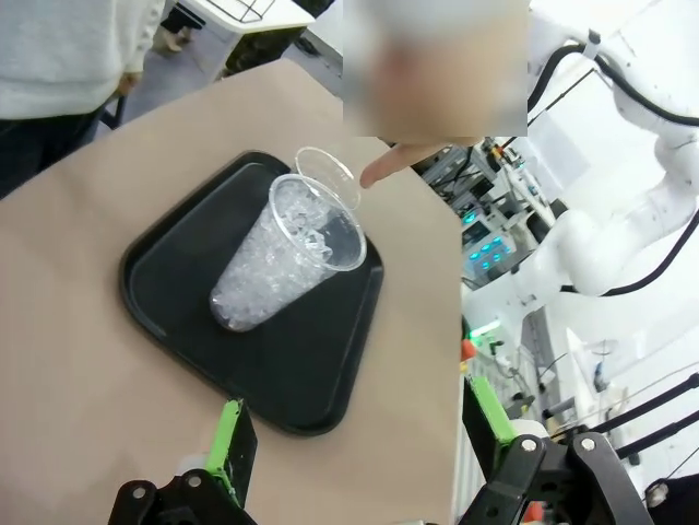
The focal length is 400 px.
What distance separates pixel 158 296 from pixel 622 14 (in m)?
4.086

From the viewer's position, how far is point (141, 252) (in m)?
0.339

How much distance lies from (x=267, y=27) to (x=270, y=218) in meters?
0.812

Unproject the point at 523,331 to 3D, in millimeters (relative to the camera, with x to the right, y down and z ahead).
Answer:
(1376, 491, 2933)

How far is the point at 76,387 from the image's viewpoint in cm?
24.5

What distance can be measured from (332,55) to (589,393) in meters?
3.651

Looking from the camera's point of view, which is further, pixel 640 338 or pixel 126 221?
pixel 640 338

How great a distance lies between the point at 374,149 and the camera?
2.751ft

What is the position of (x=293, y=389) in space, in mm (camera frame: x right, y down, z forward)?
(-58, 120, 382)

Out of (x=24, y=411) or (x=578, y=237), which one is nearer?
(x=24, y=411)

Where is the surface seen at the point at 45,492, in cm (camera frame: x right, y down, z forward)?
(-21.5, 15.6, 18.4)

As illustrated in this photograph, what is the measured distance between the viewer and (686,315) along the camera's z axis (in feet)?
2.657

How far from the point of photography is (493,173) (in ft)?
7.239

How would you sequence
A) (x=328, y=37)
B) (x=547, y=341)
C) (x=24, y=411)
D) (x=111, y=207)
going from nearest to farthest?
1. (x=24, y=411)
2. (x=111, y=207)
3. (x=547, y=341)
4. (x=328, y=37)

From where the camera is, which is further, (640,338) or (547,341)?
(547,341)

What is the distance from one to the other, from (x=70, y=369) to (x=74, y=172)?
209 mm

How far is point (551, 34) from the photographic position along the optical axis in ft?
1.760

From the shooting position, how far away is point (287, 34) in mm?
2023

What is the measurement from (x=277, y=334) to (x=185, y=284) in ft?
0.361

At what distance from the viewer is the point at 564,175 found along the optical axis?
2.013 m

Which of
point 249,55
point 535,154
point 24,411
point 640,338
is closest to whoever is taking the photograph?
point 24,411

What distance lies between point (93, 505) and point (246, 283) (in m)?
0.220

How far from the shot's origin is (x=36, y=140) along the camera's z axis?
398mm
